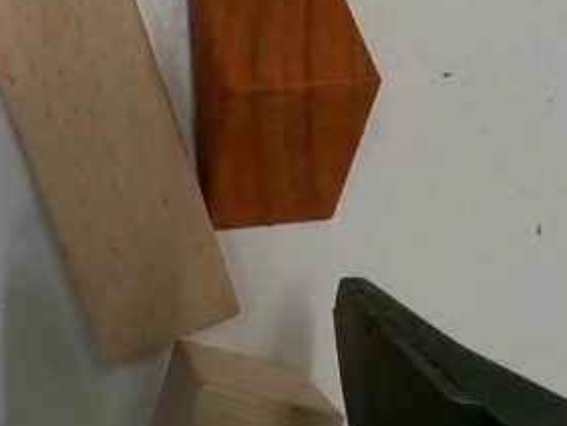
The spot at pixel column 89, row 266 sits 14.9 centimetres from the camera.
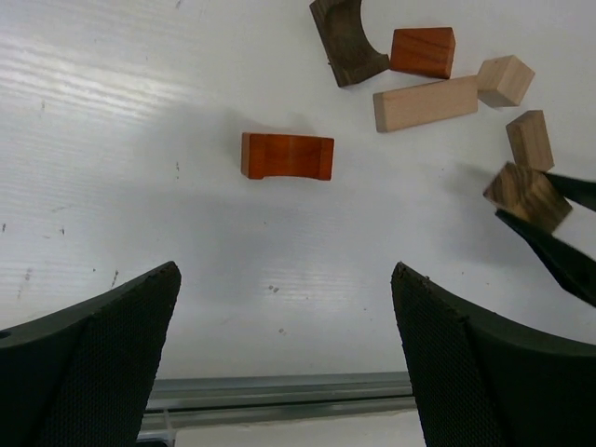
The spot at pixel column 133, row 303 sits 11.2 centimetres from the camera.
